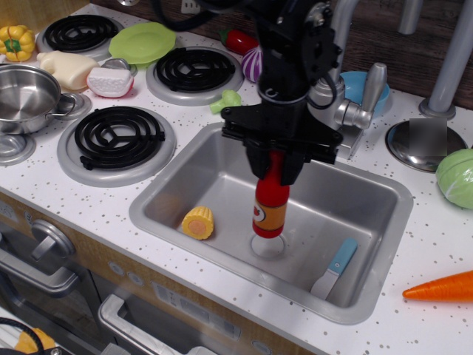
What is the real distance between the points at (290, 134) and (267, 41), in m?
0.08
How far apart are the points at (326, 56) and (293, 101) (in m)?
0.04
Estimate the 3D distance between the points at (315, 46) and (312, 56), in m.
0.02
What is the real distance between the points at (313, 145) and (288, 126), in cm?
3.9
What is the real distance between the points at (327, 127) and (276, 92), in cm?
6.3
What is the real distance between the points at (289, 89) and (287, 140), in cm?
7.3
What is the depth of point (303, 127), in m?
0.36
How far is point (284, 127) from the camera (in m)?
0.35
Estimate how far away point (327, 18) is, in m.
0.27
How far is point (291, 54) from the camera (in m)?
0.30
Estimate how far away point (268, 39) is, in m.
0.31
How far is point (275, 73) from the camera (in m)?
0.31
